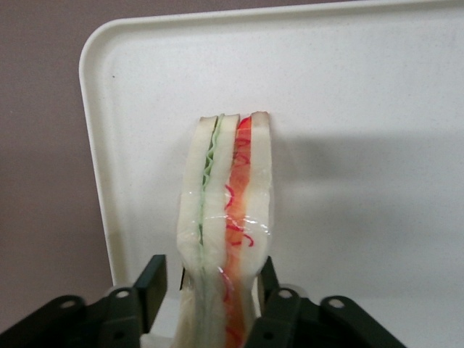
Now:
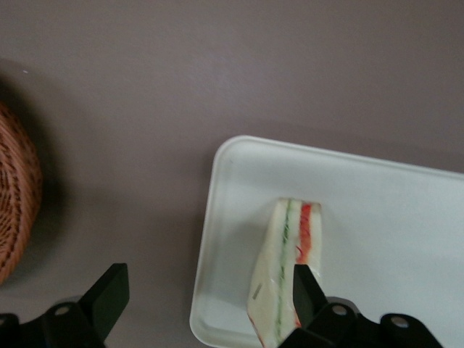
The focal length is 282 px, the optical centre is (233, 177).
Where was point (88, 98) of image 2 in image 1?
out of view
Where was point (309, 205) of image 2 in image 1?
[250, 118]
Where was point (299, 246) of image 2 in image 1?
[228, 183]
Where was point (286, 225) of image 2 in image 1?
[209, 156]
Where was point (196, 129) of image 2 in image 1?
[49, 37]
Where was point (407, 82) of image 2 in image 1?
out of view
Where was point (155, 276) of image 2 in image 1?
[65, 276]
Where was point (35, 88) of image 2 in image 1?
out of view
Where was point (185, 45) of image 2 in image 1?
out of view
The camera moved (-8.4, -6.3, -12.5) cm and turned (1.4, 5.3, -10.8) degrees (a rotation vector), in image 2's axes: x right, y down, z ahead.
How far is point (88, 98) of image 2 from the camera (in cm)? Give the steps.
Match in image 1: out of view, so can't triangulate
Depth: about 31.0 cm
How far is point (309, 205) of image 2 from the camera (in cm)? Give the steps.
Match in image 1: (250, 118)
Lens distortion: small
Corrected for the turn = (250, 118) rotated by (-1.4, -5.3, 10.8) degrees = (234, 127)
Disparity in y = 127 - 205 = -78 px
Pixels from centre = 127 - 177 = -50 px
Depth = (focal length * move down - pixels from centre * move ahead) / disparity = (282 * (-6.3) - (-50) * (-12.5)) / (-78) = (-1776.6 - 625) / (-78) = -2401.6 / (-78) = 30.8 cm
